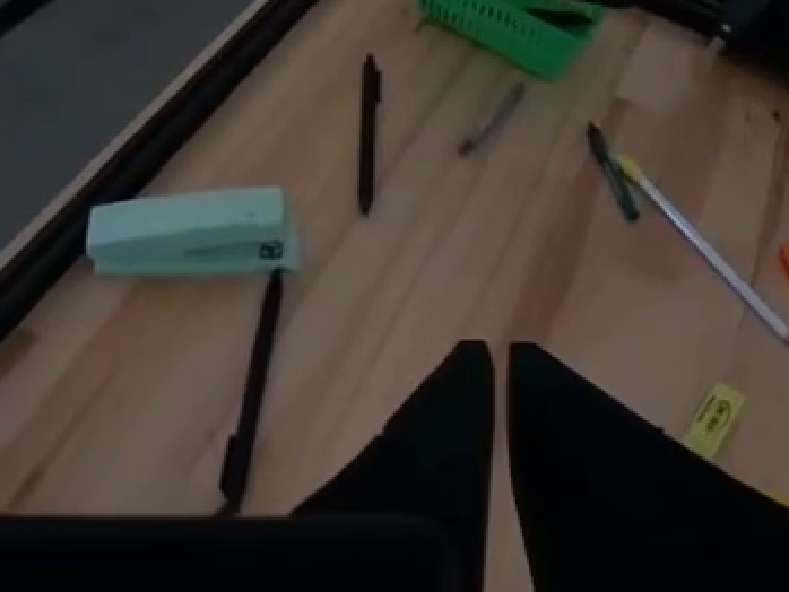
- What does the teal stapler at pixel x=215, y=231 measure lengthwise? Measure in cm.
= 11.6
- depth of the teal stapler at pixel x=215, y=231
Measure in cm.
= 41.4
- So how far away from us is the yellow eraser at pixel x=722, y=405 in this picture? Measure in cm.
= 44.6
